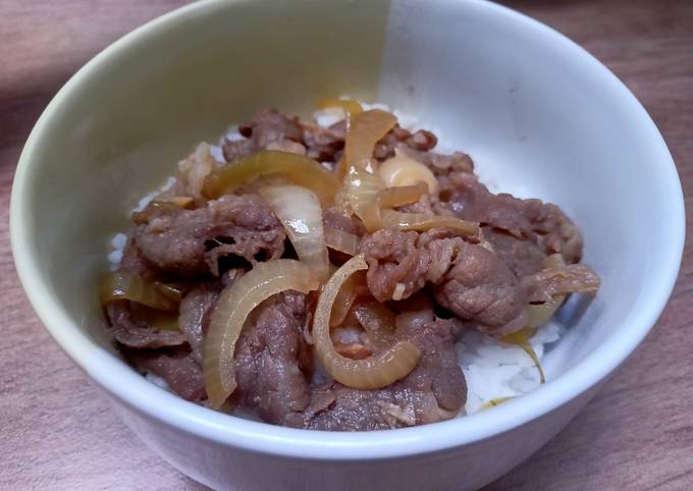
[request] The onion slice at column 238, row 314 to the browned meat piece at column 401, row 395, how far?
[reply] 4 cm
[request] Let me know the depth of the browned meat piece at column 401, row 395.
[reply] 23 cm
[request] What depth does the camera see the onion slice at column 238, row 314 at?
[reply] 23 cm
